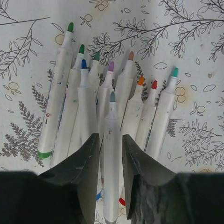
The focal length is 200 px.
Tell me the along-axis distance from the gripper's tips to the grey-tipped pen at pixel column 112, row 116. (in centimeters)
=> 1.4 cm
